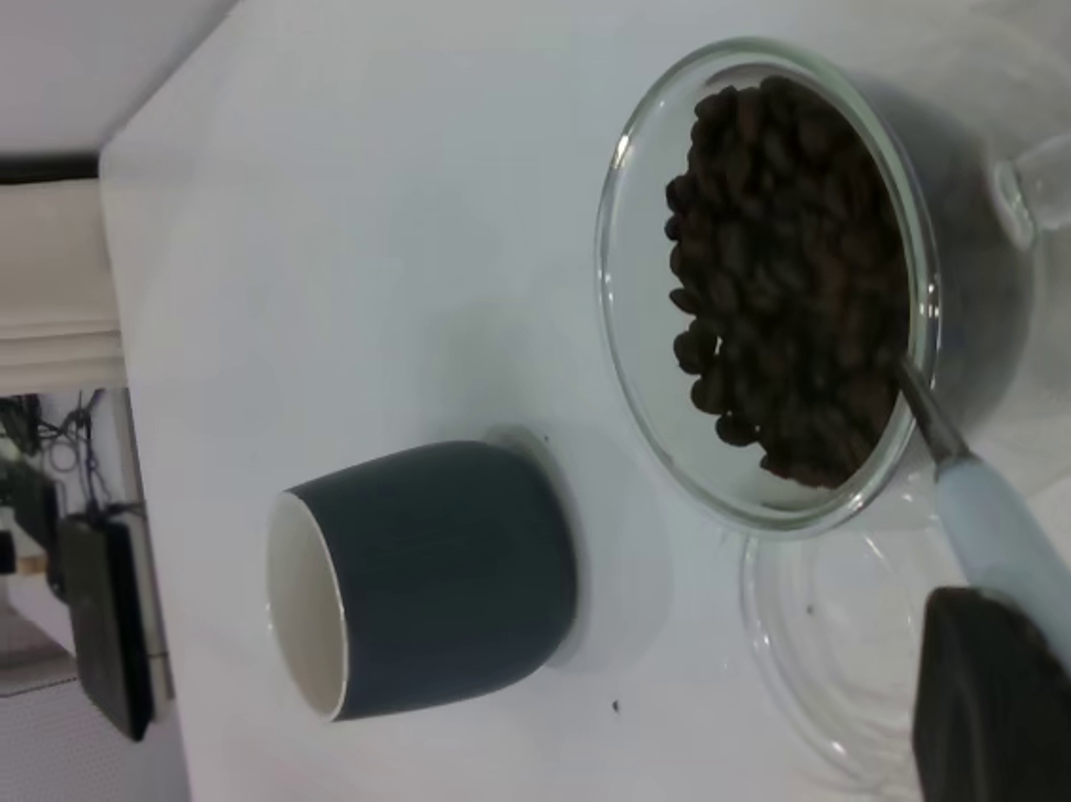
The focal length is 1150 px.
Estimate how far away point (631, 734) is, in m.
0.390
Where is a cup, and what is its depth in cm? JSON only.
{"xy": [422, 566], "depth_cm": 36.6}
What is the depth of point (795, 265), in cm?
21.0
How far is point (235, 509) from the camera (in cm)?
73.4
